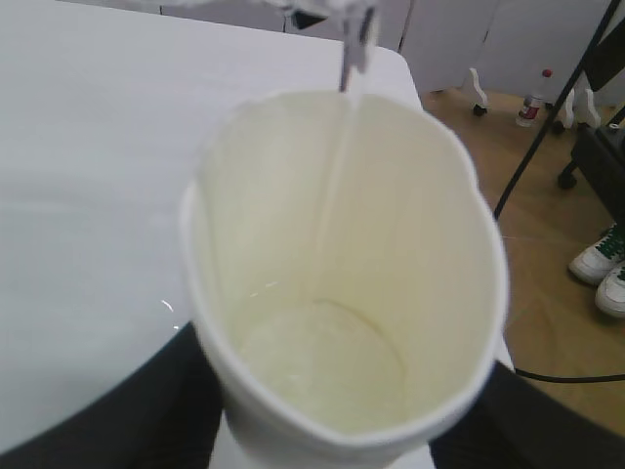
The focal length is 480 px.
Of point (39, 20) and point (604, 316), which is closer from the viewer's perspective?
point (39, 20)

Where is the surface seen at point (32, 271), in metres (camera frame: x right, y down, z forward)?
(-0.135, 0.026, 0.234)

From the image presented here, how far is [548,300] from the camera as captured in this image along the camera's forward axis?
1.195 meters

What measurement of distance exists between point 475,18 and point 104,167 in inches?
69.04

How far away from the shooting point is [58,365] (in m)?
0.201

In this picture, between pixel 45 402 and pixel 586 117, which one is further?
pixel 586 117

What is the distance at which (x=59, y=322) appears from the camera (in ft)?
0.709

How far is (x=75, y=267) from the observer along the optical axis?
0.787 ft

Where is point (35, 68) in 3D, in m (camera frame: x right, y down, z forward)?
(-0.213, -0.115, 0.372)

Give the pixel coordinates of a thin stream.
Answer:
[337, 177]

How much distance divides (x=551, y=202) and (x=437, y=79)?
677mm

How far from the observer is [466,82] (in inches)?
76.74

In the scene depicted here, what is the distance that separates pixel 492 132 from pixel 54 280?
6.008 feet

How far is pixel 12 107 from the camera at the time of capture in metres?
0.331

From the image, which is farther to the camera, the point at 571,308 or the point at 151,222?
the point at 571,308

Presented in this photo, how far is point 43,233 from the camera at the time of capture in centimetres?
25.3

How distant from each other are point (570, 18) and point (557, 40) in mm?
89

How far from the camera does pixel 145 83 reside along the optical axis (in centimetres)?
38.0
